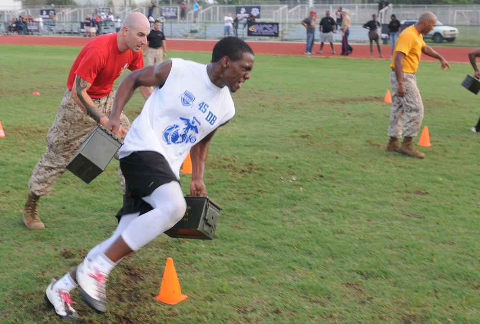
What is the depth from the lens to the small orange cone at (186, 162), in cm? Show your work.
Edge pixels: (188, 152), (188, 174)
Actual size across the line of sight: about 29.8 cm
Size in the image = 174 - 152 = 22 px
Focal length: about 520 px
Depth = focal length * actual size / size in the image = 520 * 29.8 / 22 = 704.4 cm
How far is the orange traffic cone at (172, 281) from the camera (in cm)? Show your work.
Edge pixels: (171, 257), (158, 300)
Actual size across the line of sight: about 32.7 cm
Size in the image = sqrt((171 - 158)^2 + (300 - 257)^2) = 45 px
Depth = focal length * actual size / size in the image = 520 * 32.7 / 45 = 377.9 cm
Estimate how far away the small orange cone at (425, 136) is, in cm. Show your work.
Edge pixels: (426, 126), (420, 145)
Actual size across the line of sight: about 35.4 cm
Size in the image = sqrt((426 - 420)^2 + (145 - 126)^2) = 20 px
Depth = focal length * actual size / size in the image = 520 * 35.4 / 20 = 920.4 cm
